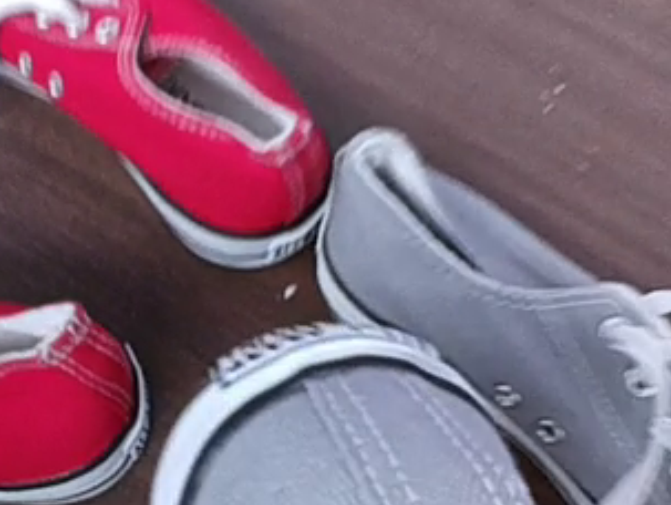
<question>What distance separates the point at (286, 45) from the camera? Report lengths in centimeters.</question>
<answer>32.6 cm</answer>
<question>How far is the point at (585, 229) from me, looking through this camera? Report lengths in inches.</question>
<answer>11.7 in</answer>
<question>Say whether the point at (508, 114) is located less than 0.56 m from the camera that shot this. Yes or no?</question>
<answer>yes</answer>
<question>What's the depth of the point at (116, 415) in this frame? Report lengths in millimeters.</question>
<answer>216 mm</answer>
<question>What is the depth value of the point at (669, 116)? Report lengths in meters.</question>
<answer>0.325 m</answer>
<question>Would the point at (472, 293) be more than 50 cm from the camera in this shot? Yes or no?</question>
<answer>no</answer>
